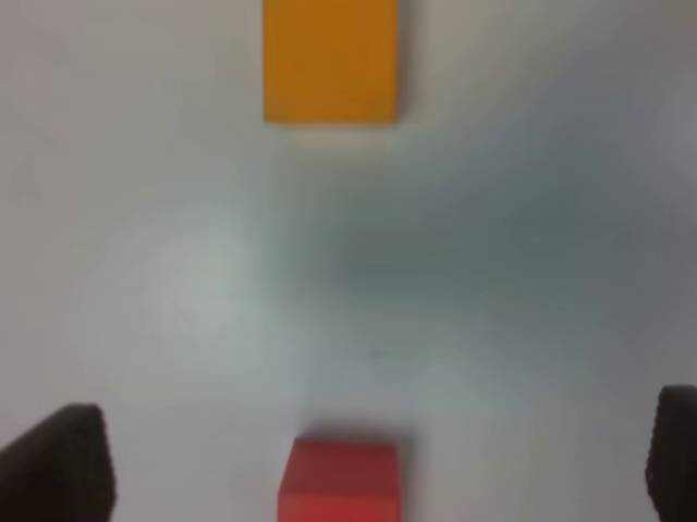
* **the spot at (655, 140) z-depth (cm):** 22.1
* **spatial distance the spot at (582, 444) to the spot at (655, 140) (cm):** 10.7
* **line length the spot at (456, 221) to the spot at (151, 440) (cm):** 13.4
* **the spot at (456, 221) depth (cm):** 22.6
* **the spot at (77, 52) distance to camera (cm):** 22.4
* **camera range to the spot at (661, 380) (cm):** 22.9
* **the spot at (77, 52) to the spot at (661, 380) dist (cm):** 22.9
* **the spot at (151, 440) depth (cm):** 23.7
